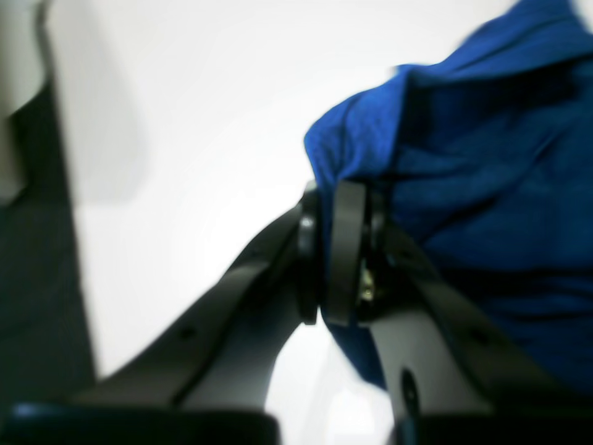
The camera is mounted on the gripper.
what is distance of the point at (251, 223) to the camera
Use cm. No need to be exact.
26 cm.
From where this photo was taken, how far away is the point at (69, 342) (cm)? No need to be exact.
31 cm.
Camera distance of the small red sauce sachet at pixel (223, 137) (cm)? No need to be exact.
I don't see a small red sauce sachet.
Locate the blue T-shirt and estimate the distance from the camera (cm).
(558, 216), 16 cm
